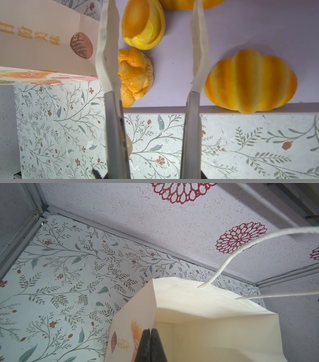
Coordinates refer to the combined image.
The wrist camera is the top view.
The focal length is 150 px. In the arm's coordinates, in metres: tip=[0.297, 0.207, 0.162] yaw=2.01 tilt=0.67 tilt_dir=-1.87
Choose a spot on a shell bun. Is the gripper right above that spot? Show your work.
Shell bun: pixel (251, 81)
Going straight down, the gripper lands at: (154, 178)
Error right in the picture ≈ 0.058 m
Error up in the picture ≈ 0.059 m
Picture right, in the arm's axes = (cos(yaw), sin(yaw)) = (cos(2.01), sin(2.01)) = (-0.425, 0.905)
Picture up, in the arm's axes = (-sin(yaw), cos(yaw)) = (-0.905, -0.425)
Move = error right * picture right + error up * picture up = 0.058 * (-0.425, 0.905) + 0.059 * (-0.905, -0.425) = (-0.078, 0.027) m
Target = tip + move = (0.297, 0.207) + (-0.078, 0.027) = (0.219, 0.234) m
Distance to move = sqrt((-0.078)^2 + 0.027^2) = 0.083 m
Lined up (within 0.02 m)? 0.083 >= 0.02, so no
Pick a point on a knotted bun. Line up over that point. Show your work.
Knotted bun: pixel (136, 78)
Going straight down, the gripper lands at: (154, 178)
Error right in the picture ≈ -0.086 m
Error up in the picture ≈ 0.068 m
Picture right, in the arm's axes = (cos(yaw), sin(yaw)) = (cos(2.01), sin(2.01)) = (-0.425, 0.905)
Picture up, in the arm's axes = (-sin(yaw), cos(yaw)) = (-0.905, -0.425)
Move = error right * picture right + error up * picture up = -0.086 * (-0.425, 0.905) + 0.068 * (-0.905, -0.425) = (-0.025, -0.107) m
Target = tip + move = (0.297, 0.207) + (-0.025, -0.107) = (0.272, 0.100) m
Distance to move = sqrt((-0.025)^2 + (-0.107)^2) = 0.110 m
Lined up to begin with (within 0.02 m)? 0.110 >= 0.02, so no
